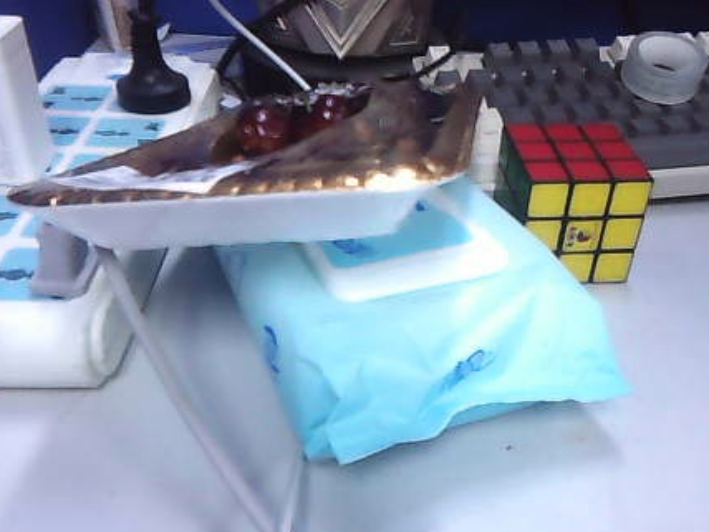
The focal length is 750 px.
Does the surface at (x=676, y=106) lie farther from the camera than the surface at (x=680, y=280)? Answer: yes
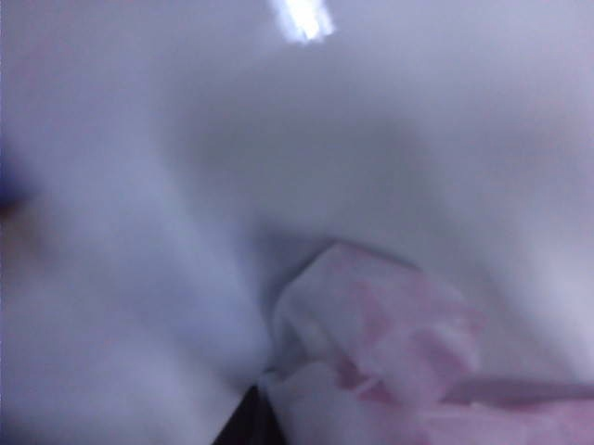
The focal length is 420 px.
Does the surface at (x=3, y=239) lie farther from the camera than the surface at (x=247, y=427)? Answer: yes
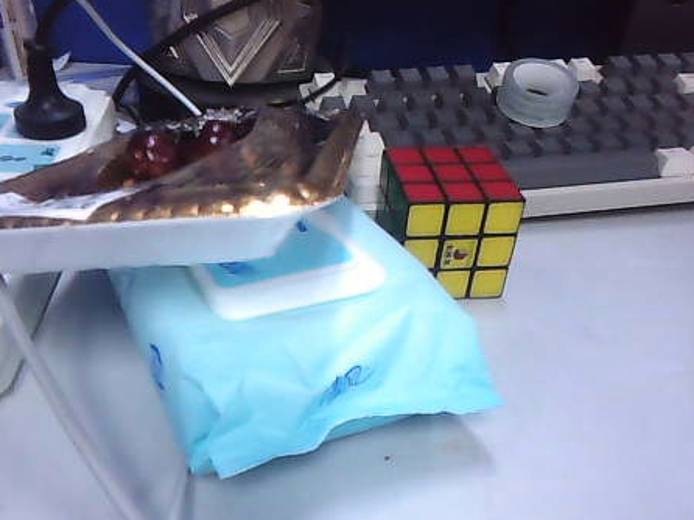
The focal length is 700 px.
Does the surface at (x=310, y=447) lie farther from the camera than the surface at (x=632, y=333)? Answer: no
